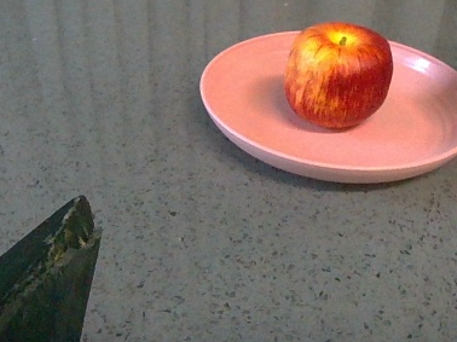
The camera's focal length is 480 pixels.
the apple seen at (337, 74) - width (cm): 7
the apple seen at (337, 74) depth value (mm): 293
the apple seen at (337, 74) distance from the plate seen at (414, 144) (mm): 76
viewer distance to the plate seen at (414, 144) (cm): 32
